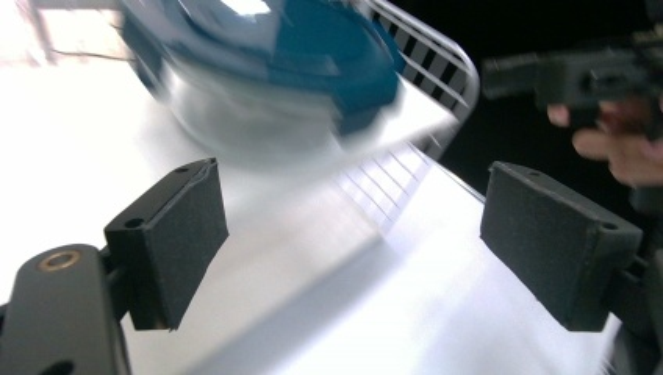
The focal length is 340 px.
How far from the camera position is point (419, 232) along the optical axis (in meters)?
0.494

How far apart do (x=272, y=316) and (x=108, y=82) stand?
25.4 cm

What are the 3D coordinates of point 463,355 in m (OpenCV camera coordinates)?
(0.148, 0.189, 0.379)

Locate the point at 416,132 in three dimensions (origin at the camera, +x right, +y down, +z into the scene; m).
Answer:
(0.070, -0.046, 0.279)

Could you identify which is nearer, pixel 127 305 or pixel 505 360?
pixel 127 305

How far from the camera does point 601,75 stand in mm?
169

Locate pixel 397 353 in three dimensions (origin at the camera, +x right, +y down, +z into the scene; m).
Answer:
(0.070, 0.177, 0.359)

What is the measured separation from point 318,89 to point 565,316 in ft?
0.414

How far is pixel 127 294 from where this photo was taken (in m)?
0.067

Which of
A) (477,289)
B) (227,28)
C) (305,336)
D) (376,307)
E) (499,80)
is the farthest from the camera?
(477,289)

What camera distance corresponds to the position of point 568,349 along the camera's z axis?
423 millimetres

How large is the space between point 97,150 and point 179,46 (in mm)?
82

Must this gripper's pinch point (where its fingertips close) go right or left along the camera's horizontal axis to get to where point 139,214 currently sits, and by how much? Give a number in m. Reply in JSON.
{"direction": "left", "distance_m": 0.044}

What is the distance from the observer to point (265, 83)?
151mm

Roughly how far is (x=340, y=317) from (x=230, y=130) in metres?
0.260

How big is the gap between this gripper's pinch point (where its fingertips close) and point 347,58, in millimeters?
104

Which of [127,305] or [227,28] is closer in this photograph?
[127,305]

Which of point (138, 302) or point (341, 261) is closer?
point (138, 302)

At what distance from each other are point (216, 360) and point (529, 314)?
0.391m

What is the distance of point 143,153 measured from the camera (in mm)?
187

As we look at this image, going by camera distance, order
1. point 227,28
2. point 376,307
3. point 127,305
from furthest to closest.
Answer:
point 376,307
point 227,28
point 127,305

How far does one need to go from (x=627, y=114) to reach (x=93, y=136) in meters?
0.353

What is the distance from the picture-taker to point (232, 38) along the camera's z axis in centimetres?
16.2

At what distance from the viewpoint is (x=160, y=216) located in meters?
0.069

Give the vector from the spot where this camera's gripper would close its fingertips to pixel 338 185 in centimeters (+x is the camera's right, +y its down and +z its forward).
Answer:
(0.5, 0.1, 38.3)

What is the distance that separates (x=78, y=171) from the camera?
169 mm

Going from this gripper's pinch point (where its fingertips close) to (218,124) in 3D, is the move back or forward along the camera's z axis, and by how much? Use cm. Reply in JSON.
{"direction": "forward", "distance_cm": 7.6}
